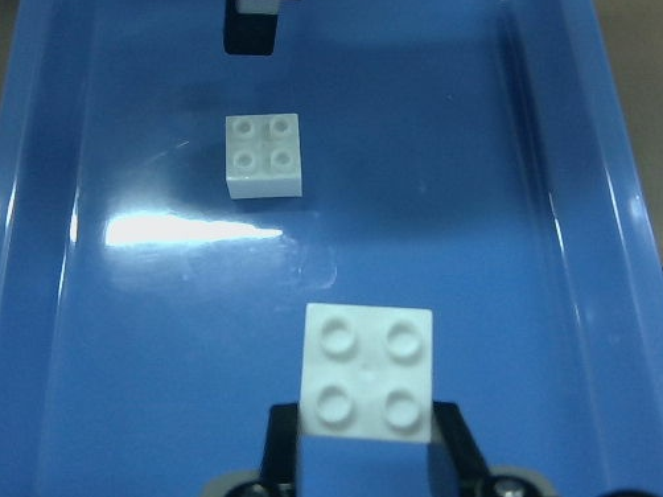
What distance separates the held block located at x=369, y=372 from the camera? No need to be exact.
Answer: Around 15 cm.
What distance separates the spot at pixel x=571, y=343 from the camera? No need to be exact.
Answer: Around 26 cm.
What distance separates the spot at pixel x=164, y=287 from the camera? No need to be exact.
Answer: Around 26 cm.
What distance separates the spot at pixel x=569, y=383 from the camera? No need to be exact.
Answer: Around 25 cm.
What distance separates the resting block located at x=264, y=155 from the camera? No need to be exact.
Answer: Around 26 cm.
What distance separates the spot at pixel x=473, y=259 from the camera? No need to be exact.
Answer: Around 27 cm.
